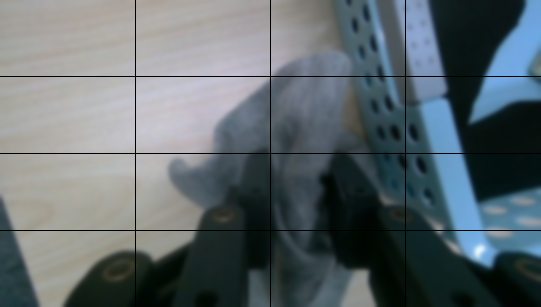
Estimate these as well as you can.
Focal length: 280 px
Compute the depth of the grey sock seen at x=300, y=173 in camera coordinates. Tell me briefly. Roughly 9.1 cm from the viewpoint.
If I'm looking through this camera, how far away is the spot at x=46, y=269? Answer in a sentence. I'd estimate 15.6 cm.
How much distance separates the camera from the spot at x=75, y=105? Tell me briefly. 15.4 cm or so.
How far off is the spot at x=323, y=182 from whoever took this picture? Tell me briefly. Estimated at 9.4 cm.
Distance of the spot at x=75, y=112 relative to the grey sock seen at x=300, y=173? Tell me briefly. Straight line: 13.8 cm.
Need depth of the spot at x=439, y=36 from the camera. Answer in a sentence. I'd estimate 16.6 cm.
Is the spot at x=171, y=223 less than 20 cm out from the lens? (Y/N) Y
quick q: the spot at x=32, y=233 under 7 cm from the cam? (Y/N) N
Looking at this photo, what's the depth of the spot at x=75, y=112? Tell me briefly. Roughly 15.4 cm from the viewpoint.
